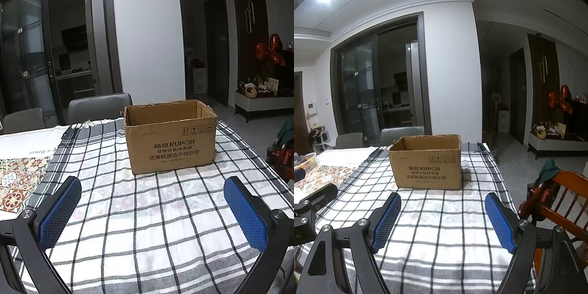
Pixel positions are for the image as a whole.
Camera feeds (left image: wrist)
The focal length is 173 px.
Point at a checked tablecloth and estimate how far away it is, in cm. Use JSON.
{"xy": [154, 218], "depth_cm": 33.3}
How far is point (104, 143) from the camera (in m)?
0.649
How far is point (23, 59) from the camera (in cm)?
137.1
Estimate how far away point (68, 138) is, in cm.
70.6
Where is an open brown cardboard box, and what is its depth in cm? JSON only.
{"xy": [170, 138], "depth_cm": 42.3}
